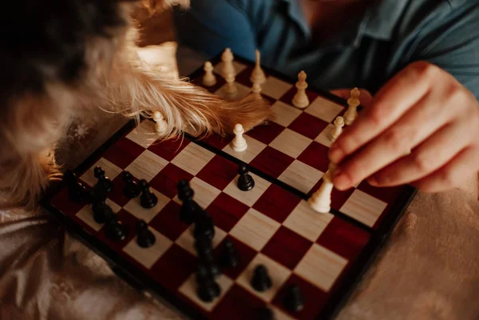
Q: Give me the range from the camera to the chess piece at (323,193). Use millimetres. Digits only.
A: 396
